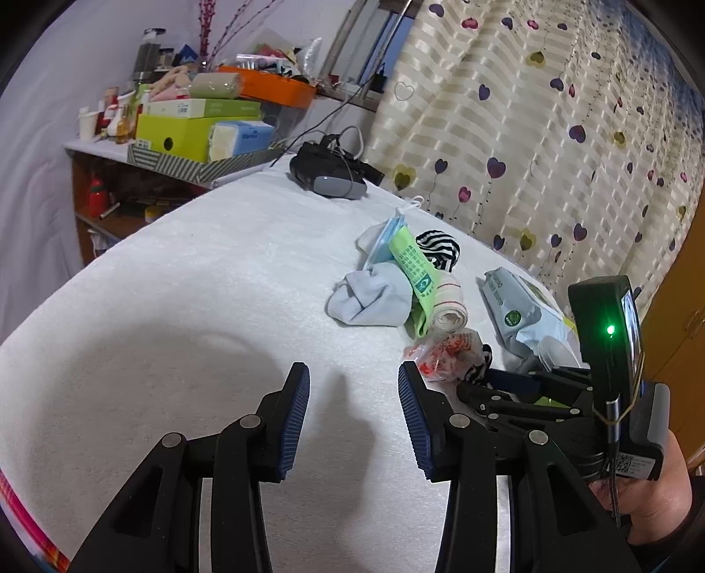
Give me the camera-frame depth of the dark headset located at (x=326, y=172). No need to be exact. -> 42 cm
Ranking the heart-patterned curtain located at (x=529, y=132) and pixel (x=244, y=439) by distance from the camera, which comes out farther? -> The heart-patterned curtain located at (x=529, y=132)
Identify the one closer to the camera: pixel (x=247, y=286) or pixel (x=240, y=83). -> Pixel (x=247, y=286)
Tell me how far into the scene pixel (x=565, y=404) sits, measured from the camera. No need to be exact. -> 15 cm
